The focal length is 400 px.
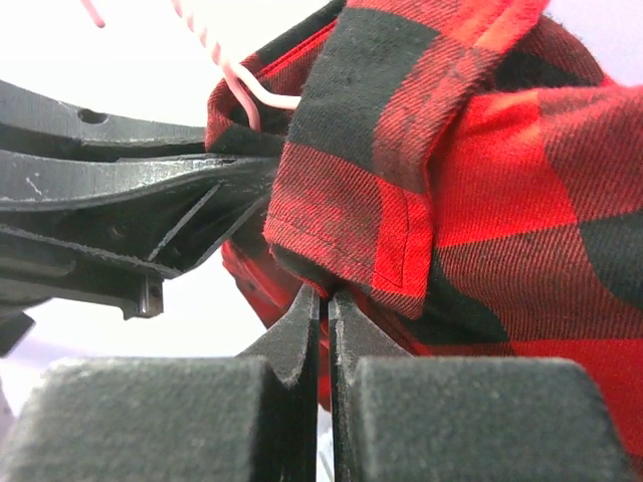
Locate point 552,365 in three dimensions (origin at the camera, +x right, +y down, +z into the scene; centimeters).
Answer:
(2.0, 1.0, 3.4)

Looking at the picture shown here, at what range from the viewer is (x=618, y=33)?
0.57m

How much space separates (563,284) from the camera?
0.09 meters

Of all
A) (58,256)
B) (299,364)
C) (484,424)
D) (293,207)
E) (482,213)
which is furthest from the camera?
(58,256)

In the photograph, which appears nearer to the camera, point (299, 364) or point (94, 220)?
point (299, 364)

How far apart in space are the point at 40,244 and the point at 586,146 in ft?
0.54

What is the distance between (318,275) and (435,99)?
61mm

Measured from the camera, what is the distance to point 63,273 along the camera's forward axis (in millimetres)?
145

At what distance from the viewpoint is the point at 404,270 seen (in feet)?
0.36

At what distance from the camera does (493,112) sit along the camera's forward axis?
90 mm

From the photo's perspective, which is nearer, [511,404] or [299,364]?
[511,404]

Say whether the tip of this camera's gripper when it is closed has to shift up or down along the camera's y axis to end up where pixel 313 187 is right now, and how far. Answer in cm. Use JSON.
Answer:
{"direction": "up", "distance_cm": 3.3}

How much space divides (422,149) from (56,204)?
0.12 meters

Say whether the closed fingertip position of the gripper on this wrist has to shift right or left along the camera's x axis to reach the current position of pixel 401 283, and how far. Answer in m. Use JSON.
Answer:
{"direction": "right", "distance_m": 0.022}

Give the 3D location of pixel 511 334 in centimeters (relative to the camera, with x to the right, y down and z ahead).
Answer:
(5.0, 2.4, 10.6)

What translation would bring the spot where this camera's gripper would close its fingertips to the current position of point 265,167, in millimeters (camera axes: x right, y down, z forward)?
(-23, -47, 4)

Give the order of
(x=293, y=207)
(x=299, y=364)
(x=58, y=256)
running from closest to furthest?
(x=299, y=364)
(x=293, y=207)
(x=58, y=256)

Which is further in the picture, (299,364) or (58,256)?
(58,256)

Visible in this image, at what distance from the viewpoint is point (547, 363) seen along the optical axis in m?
0.03

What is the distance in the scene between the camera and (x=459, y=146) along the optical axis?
0.316ft

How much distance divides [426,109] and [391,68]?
1.6 centimetres

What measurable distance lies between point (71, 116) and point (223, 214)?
0.07 m

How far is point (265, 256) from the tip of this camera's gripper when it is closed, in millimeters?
53

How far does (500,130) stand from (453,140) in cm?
1.1

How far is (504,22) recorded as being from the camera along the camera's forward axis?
0.09 meters

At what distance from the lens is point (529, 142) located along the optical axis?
8.5 cm

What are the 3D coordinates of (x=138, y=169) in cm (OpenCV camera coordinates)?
(-6.7, -2.7, 13.9)
